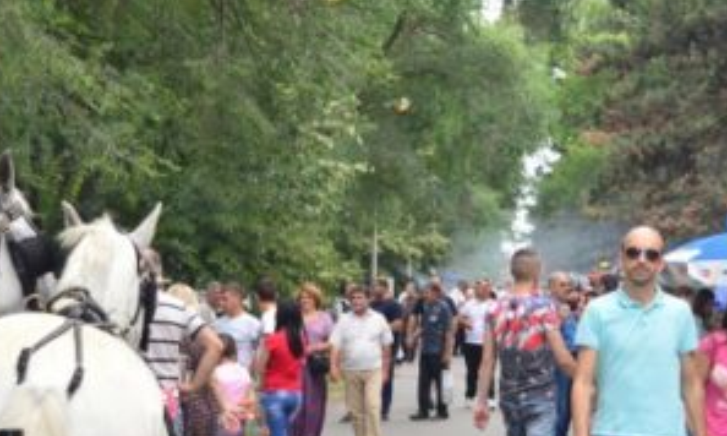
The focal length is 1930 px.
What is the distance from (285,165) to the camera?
23940 millimetres

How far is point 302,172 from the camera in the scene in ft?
83.1

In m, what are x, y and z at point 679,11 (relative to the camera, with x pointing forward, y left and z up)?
(43.47, -7.03, 4.61)

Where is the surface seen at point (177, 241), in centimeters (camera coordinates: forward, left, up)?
(2551, 246, -31)

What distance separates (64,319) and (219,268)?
19.5 metres

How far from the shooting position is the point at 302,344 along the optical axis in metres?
18.3

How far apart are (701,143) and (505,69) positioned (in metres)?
6.58

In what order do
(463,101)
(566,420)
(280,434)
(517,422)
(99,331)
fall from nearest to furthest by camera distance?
(99,331) → (517,422) → (280,434) → (566,420) → (463,101)

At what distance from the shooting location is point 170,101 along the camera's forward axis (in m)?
21.7

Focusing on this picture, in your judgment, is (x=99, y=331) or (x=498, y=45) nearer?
(x=99, y=331)

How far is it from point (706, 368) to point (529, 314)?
465cm

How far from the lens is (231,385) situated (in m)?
15.7

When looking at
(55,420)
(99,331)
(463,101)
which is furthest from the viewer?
(463,101)

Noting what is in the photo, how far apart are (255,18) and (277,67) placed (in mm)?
712

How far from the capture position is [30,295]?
7.98 metres

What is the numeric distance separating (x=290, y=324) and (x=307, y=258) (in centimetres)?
1172

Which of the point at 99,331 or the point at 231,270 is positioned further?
the point at 231,270

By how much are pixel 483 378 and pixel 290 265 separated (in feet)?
46.7

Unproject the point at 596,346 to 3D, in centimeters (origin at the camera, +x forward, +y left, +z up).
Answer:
(916, -110, -61)

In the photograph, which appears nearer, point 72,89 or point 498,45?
point 72,89

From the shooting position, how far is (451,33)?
147 ft

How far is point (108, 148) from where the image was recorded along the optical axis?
19.4m

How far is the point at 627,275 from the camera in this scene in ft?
29.9
